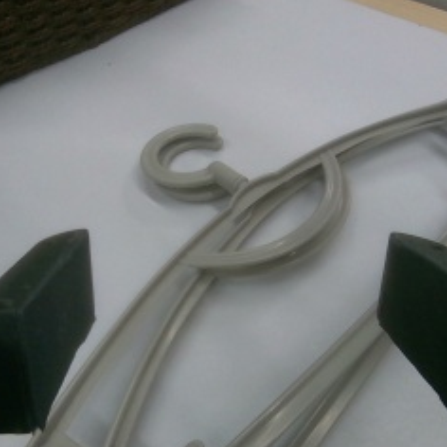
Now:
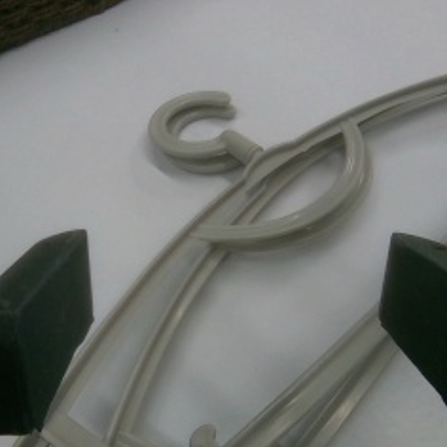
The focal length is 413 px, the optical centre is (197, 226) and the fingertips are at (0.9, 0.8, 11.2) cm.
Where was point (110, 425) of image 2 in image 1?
[106, 443]
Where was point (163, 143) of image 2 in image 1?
[154, 173]
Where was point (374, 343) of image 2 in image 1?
[356, 356]
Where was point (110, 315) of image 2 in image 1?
[105, 338]
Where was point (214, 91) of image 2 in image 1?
[202, 124]
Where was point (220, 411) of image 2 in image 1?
[208, 429]
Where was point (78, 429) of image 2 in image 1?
[75, 446]
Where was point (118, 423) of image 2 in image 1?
[113, 441]
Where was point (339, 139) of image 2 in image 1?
[319, 169]
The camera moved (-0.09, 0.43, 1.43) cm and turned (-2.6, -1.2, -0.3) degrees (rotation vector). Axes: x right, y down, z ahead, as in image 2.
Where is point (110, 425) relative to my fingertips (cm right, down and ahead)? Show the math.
In image 1: (106, 443)
Lens distortion: small
With the camera's turn undone = (106, 443) rotated by (2.6, 1.2, 0.3) degrees = (116, 418)
Shift in y = 418 - 425 = -7 px, too small to triangulate
Depth ≈ 15.8 cm
Right of the camera = (x - centre x) × depth / focal length = (110 - 197) × 15.8 / 413 = -3.3 cm
Down from the camera = (y - centre y) × depth / focal length = (425 - 226) × 15.8 / 413 = 7.6 cm
Offset = (right, down, depth) - fingertips = (-3.3, 7.6, 15.8) - (0.9, 0.8, 11.2) = (-4.2, 6.8, 4.6) cm
If I closed now, would that point be between the fingertips? no
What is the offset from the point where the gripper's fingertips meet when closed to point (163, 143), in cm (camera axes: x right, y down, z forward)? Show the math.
In image 1: (154, 173)
Lens distortion: small
With the camera's turn undone = (154, 173) rotated by (2.6, 1.2, 0.3) degrees = (163, 154)
Shift in y = 154 - 143 = 11 px
Pixels from centre = 154 - 226 = -72 px
Depth = (focal length × move down - pixels from centre × move ahead) / shift = (413 × 0.43 - (-72) × 1.43) / 11 = (177.59 - (-102.96)) / 11 = 280.55 / 11 = 25.5 cm
Right of the camera = (x - centre x) × depth / focal length = (163 - 197) × 25.5 / 413 = -2.1 cm
Down from the camera = (y - centre y) × depth / focal length = (143 - 226) × 25.5 / 413 = -5.1 cm
Offset = (right, down, depth) - fingertips = (-2.1, -5.1, 25.5) - (0.9, 0.8, 11.2) = (-3.0, -5.9, 14.3) cm
If I closed now, would that point be between the fingertips? no
